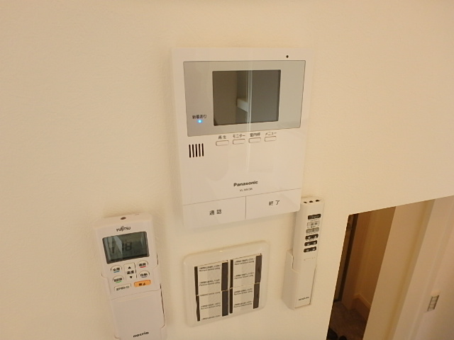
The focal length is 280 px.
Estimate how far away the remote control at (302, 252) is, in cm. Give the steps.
Opposite edges: (309, 196), (295, 308)
Physical size parallel to the image plane ≈ 15.7 cm
Size in pixels = √((309 - 295)² + (308 - 196)²) = 113 px
Distance = focal length · physical size / size in pixels = 280 · 15.7 / 113 = 38.9 cm
